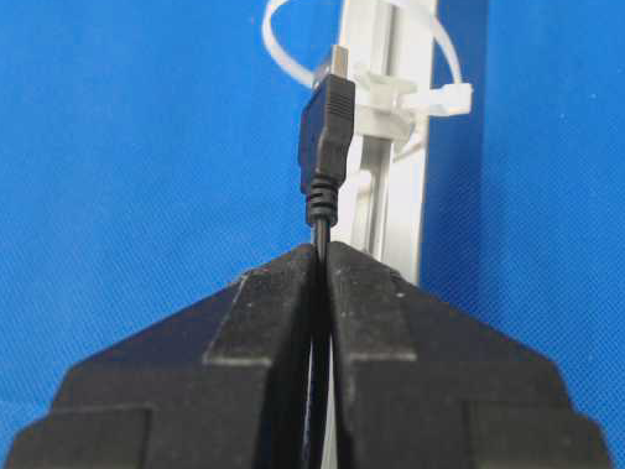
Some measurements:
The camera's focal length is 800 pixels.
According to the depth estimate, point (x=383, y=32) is 24.6 centimetres from the camera.
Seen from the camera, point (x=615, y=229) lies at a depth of 24.9 centimetres.
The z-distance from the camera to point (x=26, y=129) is 25.3 centimetres.
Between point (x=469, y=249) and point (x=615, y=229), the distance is 4.8 centimetres.
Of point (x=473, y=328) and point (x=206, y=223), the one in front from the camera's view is point (x=473, y=328).
